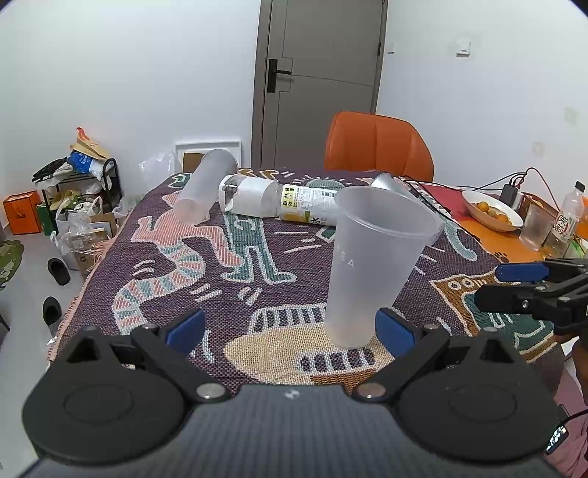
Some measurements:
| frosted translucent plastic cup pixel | <374, 265> |
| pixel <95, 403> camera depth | 4.3 cm. |
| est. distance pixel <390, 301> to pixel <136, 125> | 187.6 cm. |
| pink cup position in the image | Not visible. |
